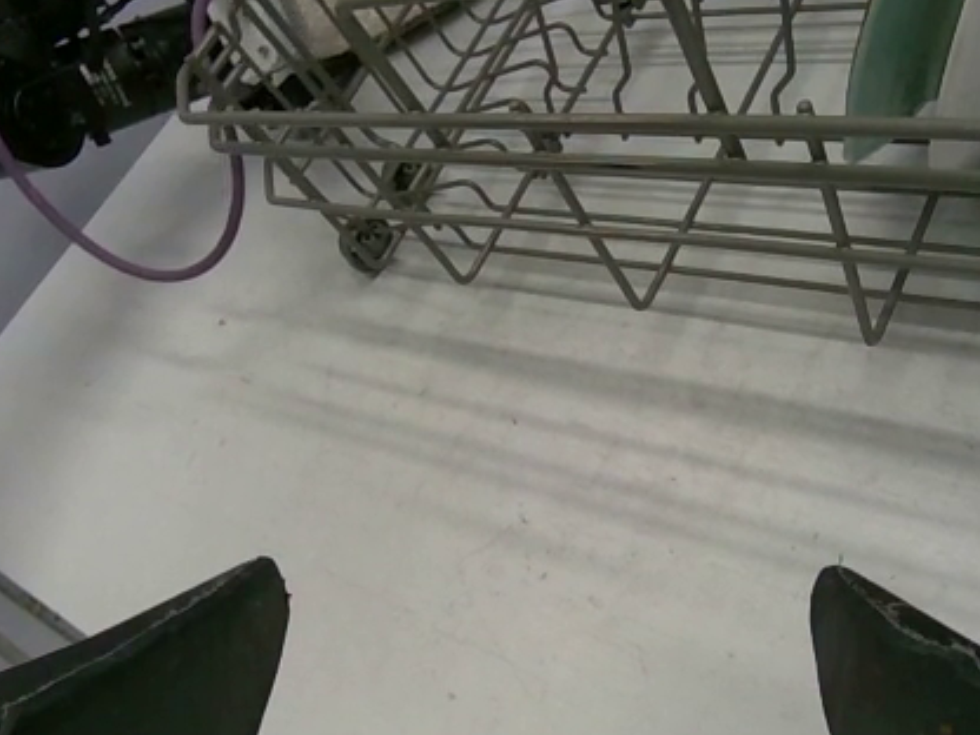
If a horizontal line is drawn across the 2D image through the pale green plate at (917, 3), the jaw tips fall below it.
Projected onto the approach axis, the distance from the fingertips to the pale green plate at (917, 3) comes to 19.4 centimetres.
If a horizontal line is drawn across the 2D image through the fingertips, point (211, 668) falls below it.
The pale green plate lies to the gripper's right.
